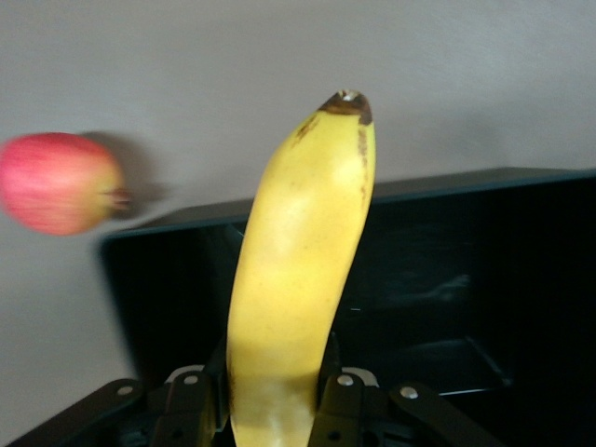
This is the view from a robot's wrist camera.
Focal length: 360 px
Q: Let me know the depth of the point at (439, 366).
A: About 35.1 centimetres.
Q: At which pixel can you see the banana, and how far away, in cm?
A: (298, 279), 11.3 centimetres
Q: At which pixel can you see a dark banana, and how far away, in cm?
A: I don't see the dark banana anywhere in the frame.
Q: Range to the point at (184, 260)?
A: About 32.2 centimetres.
